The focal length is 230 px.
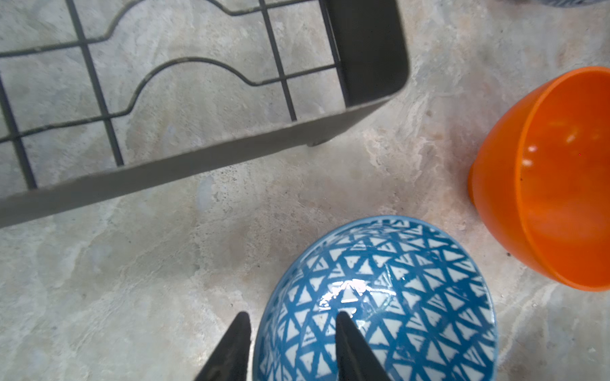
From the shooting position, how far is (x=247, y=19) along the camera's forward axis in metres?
0.142

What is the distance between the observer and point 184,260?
0.134m

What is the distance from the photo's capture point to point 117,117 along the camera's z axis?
0.410 feet

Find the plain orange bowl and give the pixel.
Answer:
(563, 182)

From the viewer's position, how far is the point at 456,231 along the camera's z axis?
179 millimetres

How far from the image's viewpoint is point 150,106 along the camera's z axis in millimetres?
129

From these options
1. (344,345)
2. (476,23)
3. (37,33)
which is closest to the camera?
(344,345)

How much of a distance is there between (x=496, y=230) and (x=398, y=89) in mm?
113

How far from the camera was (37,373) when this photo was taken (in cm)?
11.6

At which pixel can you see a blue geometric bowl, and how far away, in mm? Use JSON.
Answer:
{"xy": [378, 302], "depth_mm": 151}

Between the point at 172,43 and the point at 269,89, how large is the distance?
0.061 meters

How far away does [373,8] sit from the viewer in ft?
0.304

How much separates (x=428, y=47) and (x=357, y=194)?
0.379 feet

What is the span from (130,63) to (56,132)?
54 mm

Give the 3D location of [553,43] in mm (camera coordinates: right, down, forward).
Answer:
(204, -113, 201)

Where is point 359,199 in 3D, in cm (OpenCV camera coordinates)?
(3.7, 0.6, 16.1)

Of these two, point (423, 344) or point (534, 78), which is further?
point (534, 78)

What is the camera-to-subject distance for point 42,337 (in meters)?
0.116
